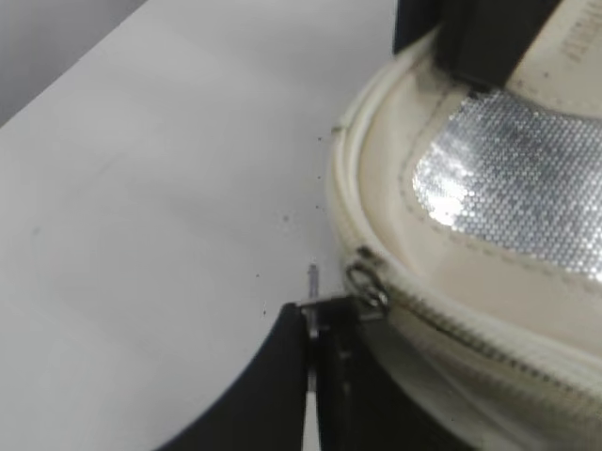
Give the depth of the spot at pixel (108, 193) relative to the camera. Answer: About 233 mm from the camera.
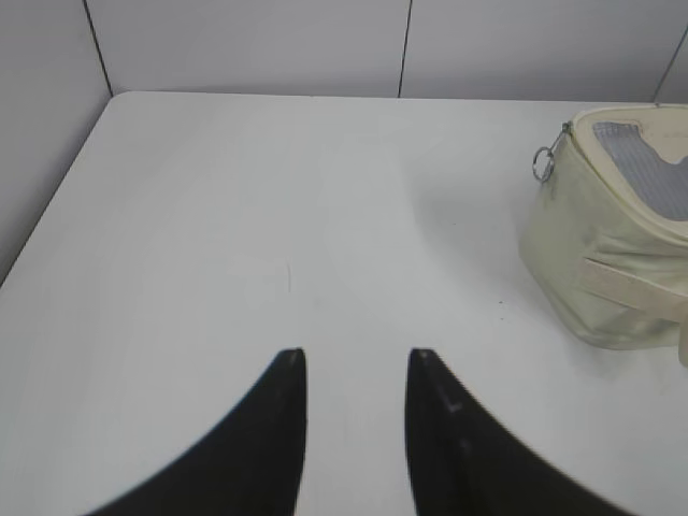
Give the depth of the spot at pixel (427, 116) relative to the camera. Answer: About 639 mm from the camera.
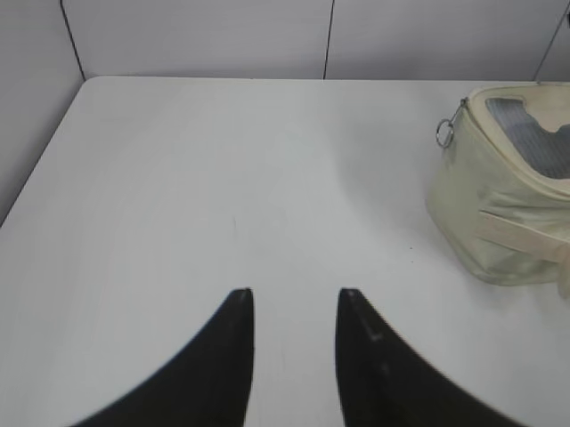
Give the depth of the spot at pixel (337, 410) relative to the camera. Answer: About 310 mm from the camera.
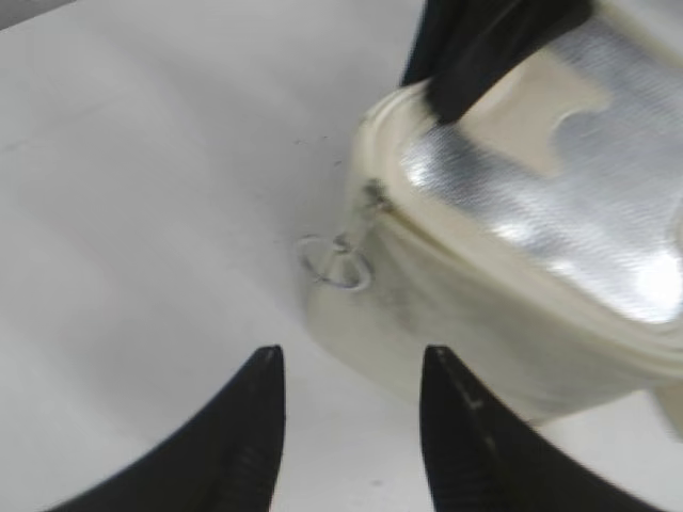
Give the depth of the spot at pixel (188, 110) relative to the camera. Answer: About 282 mm from the camera.
